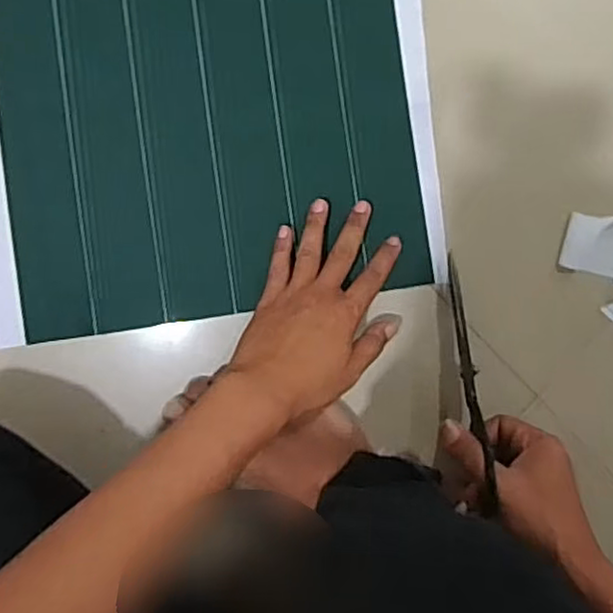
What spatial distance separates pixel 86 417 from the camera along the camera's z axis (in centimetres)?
60.6

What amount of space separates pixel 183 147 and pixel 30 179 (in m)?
0.14

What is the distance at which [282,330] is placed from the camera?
0.53 m

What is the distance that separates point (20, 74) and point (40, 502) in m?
0.35

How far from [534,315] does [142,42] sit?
435mm

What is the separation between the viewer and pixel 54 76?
22.81 inches

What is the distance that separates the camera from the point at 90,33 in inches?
22.64

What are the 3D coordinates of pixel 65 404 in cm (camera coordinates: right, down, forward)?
(-20.4, 7.8, 61.1)

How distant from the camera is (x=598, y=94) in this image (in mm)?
587

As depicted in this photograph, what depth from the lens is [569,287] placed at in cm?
60.1

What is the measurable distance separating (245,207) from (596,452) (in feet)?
1.28

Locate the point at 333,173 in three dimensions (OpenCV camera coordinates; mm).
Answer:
(26, -123, 588)

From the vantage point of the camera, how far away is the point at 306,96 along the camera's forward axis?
582 mm

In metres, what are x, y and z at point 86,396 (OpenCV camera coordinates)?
(-0.187, 0.072, 0.612)

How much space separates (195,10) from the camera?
57.5cm

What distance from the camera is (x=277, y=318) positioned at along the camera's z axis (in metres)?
0.54

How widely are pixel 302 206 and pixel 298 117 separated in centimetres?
8.1

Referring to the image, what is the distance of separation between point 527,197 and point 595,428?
221 mm
